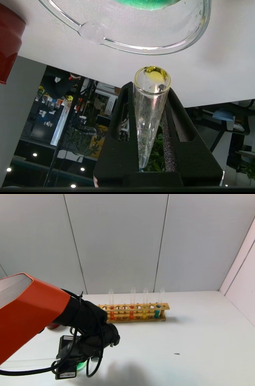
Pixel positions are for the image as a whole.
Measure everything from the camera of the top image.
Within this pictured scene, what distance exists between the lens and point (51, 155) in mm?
3359

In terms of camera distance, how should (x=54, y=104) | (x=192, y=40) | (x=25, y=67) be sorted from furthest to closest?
(x=54, y=104), (x=25, y=67), (x=192, y=40)

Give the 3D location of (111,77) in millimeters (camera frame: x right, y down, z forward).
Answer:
(-38, -44, 416)

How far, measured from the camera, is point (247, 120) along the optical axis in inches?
88.59

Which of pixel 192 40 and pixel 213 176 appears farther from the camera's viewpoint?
pixel 192 40

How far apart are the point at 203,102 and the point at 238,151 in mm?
3007

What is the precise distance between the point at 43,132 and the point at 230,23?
12.142ft

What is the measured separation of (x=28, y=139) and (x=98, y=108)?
160.1 cm

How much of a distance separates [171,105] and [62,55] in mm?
317

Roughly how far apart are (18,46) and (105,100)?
8.815 ft

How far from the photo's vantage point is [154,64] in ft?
0.82

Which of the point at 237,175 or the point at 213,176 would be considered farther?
the point at 237,175

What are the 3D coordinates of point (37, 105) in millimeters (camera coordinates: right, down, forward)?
(-1693, 178, 3278)

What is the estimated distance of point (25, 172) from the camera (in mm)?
3290

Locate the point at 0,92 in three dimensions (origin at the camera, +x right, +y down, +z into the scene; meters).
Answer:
(-0.450, -0.014, 0.618)

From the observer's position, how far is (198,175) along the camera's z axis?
6.6cm

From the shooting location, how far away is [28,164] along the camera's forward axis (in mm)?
3310

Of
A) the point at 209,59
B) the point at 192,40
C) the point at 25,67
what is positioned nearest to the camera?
the point at 192,40

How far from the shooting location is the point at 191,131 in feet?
0.28

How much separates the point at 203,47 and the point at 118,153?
139mm

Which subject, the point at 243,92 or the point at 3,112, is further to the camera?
the point at 3,112

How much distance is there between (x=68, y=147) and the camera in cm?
314.2

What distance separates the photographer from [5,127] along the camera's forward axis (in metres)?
0.71
